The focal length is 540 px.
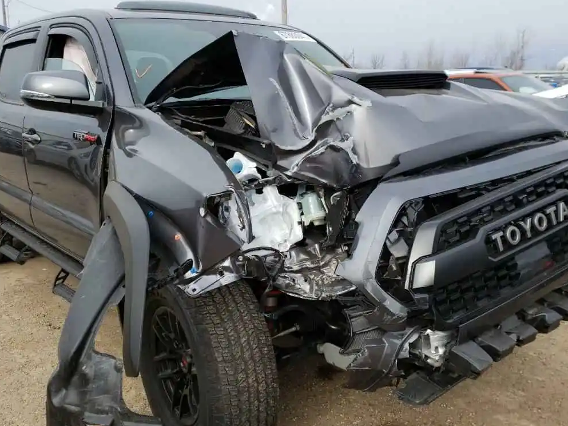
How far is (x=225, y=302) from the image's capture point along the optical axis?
207cm

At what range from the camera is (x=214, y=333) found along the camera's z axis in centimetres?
202

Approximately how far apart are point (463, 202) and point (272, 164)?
2.43 feet

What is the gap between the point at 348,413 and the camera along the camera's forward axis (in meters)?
2.71

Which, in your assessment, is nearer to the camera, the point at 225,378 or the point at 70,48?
the point at 225,378

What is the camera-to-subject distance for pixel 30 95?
8.45 feet

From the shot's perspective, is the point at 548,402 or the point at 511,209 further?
the point at 548,402

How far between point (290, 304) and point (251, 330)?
0.91 feet

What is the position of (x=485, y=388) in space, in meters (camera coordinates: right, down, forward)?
(1.07, 0.94, 2.86)

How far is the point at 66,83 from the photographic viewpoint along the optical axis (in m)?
2.49

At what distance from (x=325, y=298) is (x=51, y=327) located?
247 cm

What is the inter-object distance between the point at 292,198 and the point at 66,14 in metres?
2.14

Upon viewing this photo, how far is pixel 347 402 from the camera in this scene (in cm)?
279

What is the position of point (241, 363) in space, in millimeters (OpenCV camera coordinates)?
(-161, 568, 2030)

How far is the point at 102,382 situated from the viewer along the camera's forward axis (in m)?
1.96

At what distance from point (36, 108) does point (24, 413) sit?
5.53 ft

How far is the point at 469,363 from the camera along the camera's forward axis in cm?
187

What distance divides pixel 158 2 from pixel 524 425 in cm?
316

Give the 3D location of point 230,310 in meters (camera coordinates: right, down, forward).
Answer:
(-0.20, 0.37, 2.06)

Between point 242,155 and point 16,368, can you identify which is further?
point 16,368

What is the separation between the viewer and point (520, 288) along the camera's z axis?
2.06 meters
